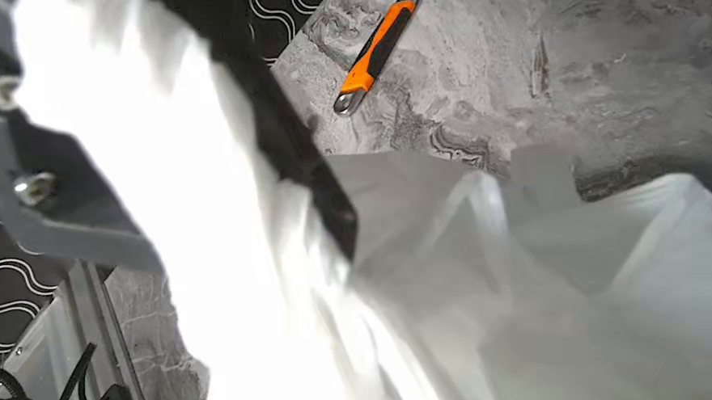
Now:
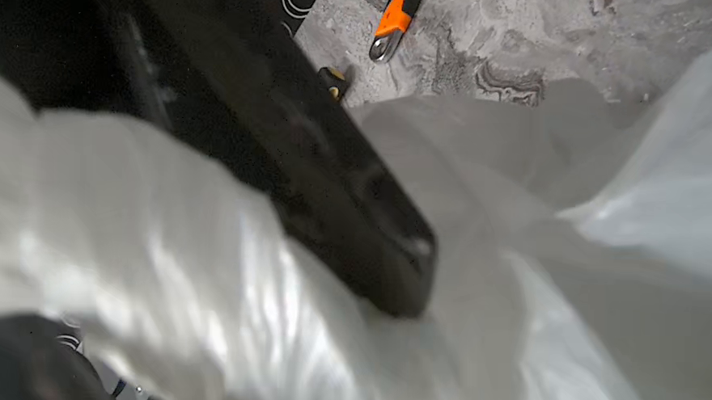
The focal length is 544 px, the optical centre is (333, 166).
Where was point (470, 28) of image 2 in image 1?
[427, 95]
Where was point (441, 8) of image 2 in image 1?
[401, 74]
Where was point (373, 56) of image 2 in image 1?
[337, 110]
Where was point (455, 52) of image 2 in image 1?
[412, 114]
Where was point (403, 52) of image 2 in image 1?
[365, 109]
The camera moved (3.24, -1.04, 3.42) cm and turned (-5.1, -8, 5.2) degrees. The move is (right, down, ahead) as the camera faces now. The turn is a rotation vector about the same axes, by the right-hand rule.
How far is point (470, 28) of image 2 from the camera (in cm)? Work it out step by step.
Same point in image 1: (427, 95)
Lens distortion: small, but non-square pixels can throw off triangulation
Depth ≈ 39.9 cm
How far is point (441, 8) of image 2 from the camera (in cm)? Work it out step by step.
Same point in image 1: (401, 74)
Lens distortion: small, but non-square pixels can throw off triangulation
Depth ≈ 42.9 cm
